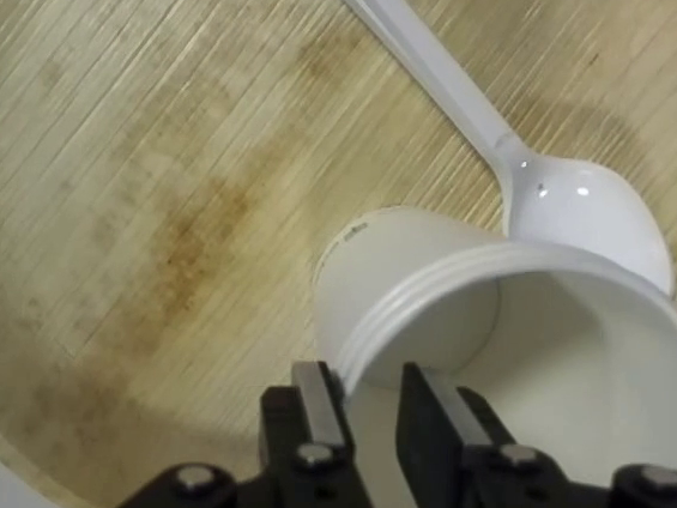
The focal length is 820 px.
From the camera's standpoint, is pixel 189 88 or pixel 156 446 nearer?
pixel 189 88

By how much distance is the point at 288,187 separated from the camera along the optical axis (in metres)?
0.254

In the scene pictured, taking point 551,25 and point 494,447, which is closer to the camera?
point 494,447

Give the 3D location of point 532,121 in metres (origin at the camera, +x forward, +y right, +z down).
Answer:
(0.259, 0.056, -0.039)

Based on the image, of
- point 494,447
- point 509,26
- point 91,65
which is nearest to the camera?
point 494,447

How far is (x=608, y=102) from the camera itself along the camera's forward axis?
0.846 ft

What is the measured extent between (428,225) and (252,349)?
75 millimetres

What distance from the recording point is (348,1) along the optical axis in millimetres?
239

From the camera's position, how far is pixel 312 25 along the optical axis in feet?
0.794

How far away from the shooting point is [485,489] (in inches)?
4.90

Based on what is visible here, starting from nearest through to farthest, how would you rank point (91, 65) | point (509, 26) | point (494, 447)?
1. point (494, 447)
2. point (91, 65)
3. point (509, 26)

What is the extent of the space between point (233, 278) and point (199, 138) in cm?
4.5

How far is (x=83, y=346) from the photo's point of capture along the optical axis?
251 mm

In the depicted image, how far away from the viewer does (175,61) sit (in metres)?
0.237

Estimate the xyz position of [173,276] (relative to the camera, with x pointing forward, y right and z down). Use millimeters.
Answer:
(253, -52, 7)

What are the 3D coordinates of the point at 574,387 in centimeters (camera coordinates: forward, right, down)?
(22.7, 6.1, 3.6)

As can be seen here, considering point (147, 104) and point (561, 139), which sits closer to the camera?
point (147, 104)

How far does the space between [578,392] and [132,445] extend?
5.28 inches

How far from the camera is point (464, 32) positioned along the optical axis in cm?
25.0

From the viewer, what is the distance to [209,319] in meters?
0.259

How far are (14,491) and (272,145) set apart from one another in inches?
6.31

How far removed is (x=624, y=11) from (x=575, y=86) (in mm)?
23

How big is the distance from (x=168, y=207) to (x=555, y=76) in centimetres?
11.9
